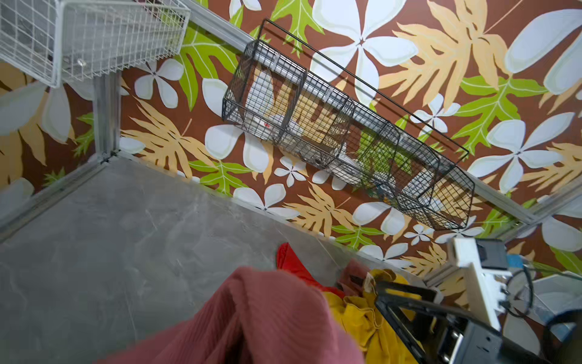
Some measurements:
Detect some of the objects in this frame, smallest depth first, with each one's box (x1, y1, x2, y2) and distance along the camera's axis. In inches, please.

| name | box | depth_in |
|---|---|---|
| black wire basket | [222, 39, 474, 230] | 19.2 |
| red cloth | [277, 243, 345, 299] | 21.3 |

